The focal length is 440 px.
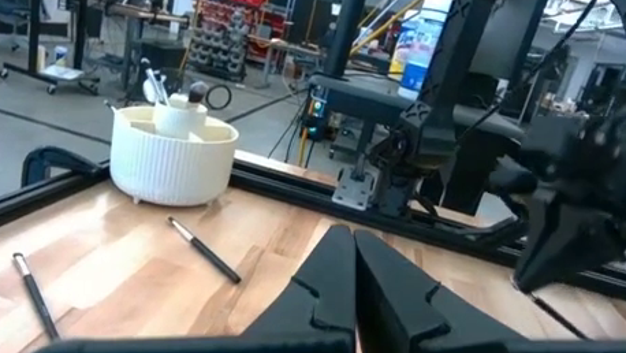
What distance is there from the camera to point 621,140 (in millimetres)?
331

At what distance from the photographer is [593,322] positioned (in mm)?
508

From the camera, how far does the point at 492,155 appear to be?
0.897m

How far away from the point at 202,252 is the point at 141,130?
17.9 cm

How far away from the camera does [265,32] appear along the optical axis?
15.473 ft

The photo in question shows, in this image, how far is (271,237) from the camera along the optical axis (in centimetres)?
52.1

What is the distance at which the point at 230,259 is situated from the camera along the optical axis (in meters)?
0.455

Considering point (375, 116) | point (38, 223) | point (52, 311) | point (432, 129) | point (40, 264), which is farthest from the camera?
point (375, 116)

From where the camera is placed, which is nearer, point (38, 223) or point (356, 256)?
point (356, 256)

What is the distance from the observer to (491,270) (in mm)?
576

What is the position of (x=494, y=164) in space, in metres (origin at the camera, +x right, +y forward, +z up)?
(0.372, 0.903, 0.024)

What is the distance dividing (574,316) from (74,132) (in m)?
3.266

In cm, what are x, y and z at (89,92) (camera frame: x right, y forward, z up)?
(-206.4, 407.7, 77.7)

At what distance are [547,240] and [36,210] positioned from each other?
0.482 metres

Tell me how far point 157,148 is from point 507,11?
0.713 metres

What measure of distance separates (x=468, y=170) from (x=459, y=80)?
404 mm

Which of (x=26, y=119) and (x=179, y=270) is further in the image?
(x=26, y=119)

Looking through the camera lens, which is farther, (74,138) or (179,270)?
(74,138)

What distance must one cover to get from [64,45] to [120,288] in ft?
15.241

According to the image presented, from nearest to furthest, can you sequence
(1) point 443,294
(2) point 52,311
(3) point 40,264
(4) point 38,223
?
(1) point 443,294 → (2) point 52,311 → (3) point 40,264 → (4) point 38,223

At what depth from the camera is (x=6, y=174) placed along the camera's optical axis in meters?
2.290

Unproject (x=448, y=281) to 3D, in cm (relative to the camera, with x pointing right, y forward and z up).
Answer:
(16.0, 52.0, -12.3)

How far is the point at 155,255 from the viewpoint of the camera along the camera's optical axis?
1.412 ft
